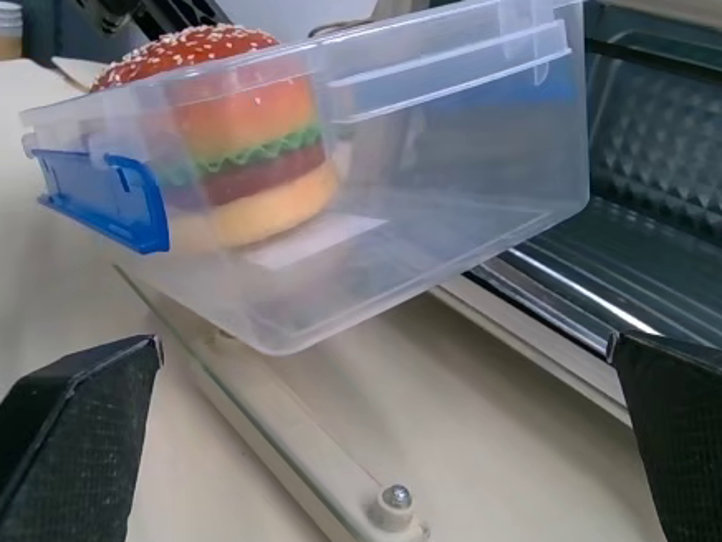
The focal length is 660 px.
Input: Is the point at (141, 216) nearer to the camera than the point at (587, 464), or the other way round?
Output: point at (141, 216)
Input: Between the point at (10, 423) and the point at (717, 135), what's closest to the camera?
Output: point at (10, 423)
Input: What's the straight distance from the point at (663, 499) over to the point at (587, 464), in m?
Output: 0.197
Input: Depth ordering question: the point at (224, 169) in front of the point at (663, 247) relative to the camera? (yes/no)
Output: yes
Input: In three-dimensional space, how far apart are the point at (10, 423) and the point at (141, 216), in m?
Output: 0.133
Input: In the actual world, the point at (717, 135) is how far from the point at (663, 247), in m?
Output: 0.077
